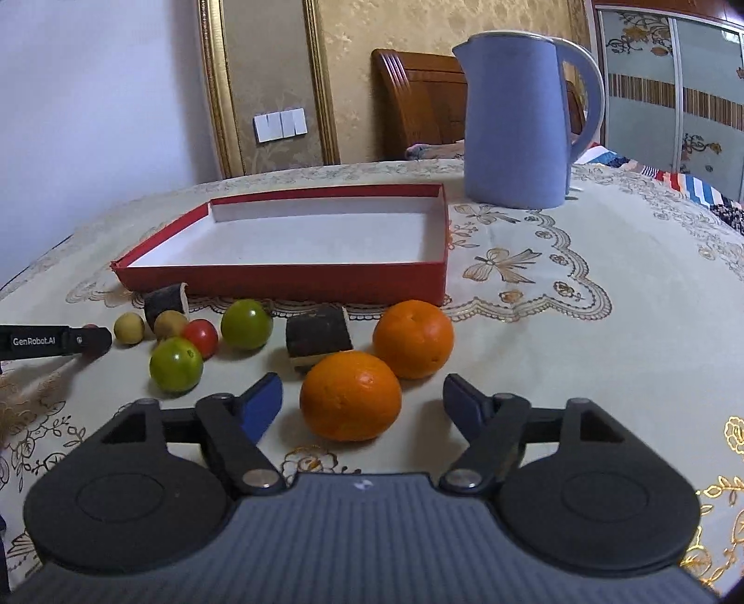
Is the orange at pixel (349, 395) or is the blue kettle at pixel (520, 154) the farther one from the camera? The blue kettle is further away.
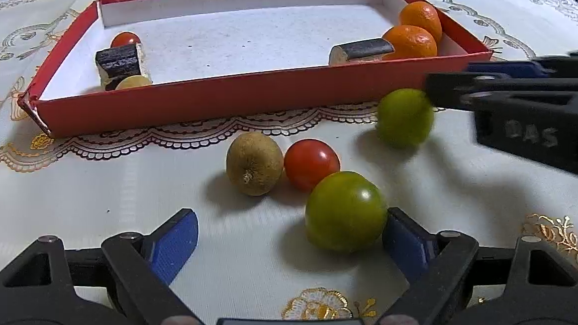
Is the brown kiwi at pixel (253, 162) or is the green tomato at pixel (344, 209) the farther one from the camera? The brown kiwi is further away.
